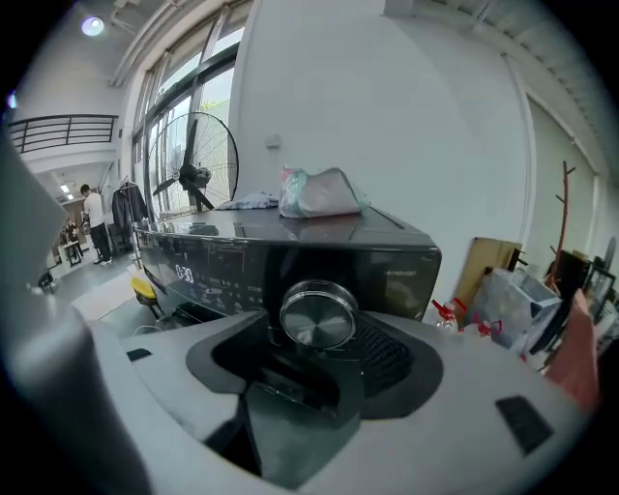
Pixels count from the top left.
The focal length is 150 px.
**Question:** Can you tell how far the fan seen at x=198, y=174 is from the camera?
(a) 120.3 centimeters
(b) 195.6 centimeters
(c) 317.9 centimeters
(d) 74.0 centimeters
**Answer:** d

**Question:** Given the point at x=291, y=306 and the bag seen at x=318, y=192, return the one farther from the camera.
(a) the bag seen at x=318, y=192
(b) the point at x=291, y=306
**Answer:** a

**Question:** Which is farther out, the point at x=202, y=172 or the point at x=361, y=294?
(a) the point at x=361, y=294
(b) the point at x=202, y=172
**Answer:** b

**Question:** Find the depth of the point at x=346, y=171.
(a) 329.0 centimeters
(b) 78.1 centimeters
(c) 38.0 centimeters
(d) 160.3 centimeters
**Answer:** b

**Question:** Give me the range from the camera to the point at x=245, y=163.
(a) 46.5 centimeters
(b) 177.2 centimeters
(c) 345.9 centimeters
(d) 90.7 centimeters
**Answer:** d

